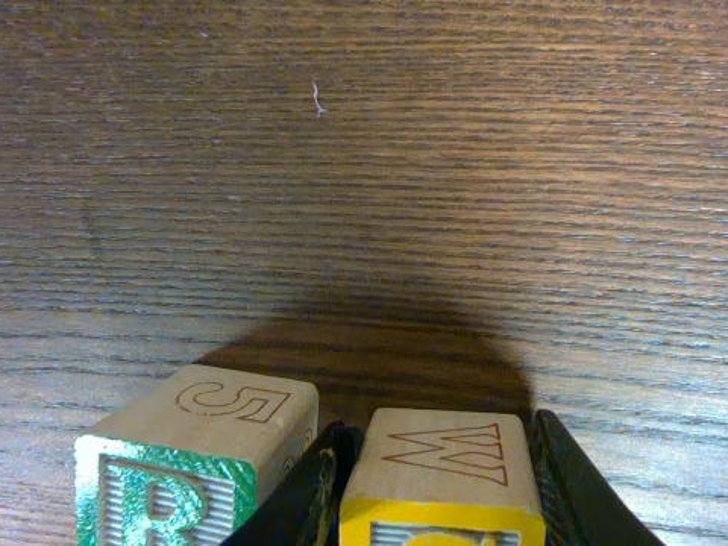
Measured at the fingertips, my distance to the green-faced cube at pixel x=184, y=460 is 0.042 metres.
